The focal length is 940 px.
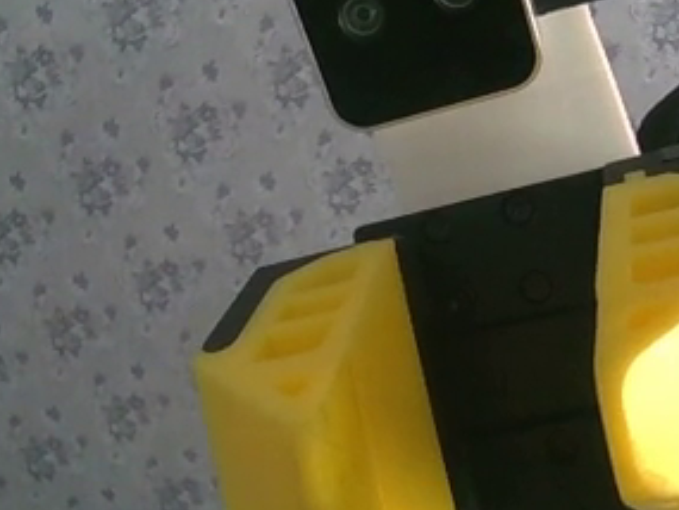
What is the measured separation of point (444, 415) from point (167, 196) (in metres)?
0.577

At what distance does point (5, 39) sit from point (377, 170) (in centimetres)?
27.0

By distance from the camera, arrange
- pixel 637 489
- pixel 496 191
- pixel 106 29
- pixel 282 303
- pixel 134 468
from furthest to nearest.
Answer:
pixel 134 468 > pixel 106 29 > pixel 496 191 > pixel 282 303 > pixel 637 489

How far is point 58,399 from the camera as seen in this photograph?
32.19 inches

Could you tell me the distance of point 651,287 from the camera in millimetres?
108

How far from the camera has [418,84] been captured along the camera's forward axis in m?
0.180

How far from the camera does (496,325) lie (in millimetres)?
175

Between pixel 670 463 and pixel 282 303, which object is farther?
pixel 282 303

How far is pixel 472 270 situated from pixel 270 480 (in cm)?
7.5

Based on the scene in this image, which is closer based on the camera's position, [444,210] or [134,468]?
[444,210]

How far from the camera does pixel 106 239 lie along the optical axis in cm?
74.8

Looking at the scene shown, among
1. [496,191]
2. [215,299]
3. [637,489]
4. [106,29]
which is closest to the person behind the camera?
[637,489]

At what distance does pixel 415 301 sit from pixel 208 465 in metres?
0.687

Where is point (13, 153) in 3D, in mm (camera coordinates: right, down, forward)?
(-233, -73, 731)

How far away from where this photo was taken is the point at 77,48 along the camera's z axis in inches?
27.19

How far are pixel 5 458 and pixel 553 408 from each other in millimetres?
764

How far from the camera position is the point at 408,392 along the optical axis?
0.148 metres

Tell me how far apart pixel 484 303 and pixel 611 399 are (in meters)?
0.081

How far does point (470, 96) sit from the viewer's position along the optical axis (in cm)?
17.9

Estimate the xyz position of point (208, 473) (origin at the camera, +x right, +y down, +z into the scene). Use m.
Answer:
(-0.109, 0.187, 0.827)

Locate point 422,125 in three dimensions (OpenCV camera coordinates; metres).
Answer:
(0.017, -0.026, 0.188)

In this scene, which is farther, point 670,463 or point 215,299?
point 215,299

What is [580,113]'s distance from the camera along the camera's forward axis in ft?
0.594
